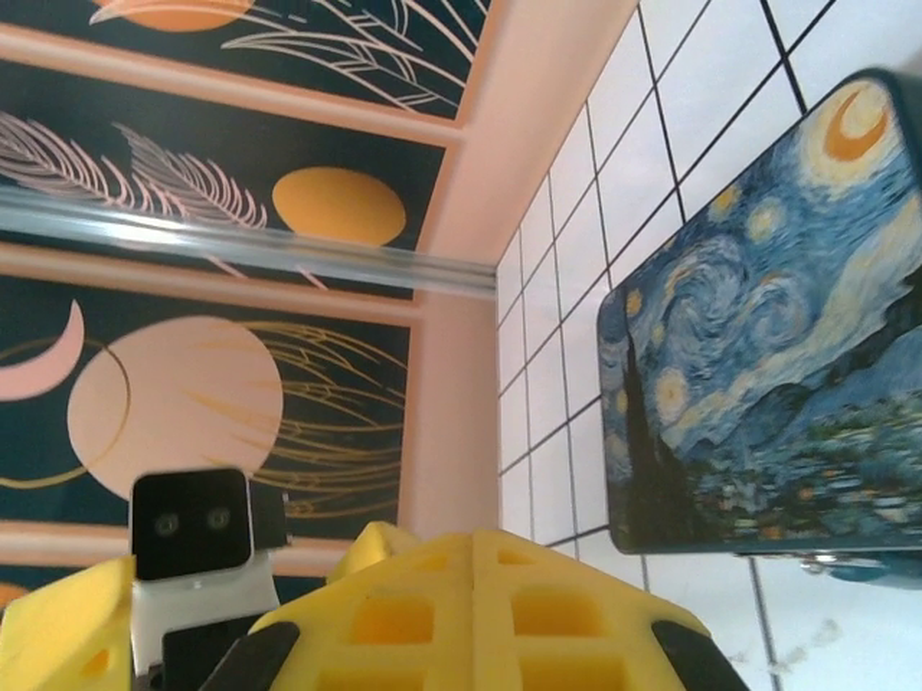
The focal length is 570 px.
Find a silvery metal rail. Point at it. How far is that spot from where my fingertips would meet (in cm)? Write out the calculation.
Where the fingertips would meet: at (473, 561), depth ~ 9.3 cm
Silvery metal rail: at (36, 215), depth ~ 75.6 cm
Ahead = object depth - fingertip depth = 75.6 - 9.3 = 66.3 cm
Right of the fingertips ~ -57.1 cm
Down from the fingertips ~ -21.8 cm
Straight-line distance = sqrt(ahead**2 + right**2 + down**2) = sqrt(66.3**2 + (-57.1)**2 + (-21.8)**2) = 90.2 cm
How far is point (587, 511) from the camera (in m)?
0.453
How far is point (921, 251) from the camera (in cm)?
13.6
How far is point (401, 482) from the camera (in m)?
0.739
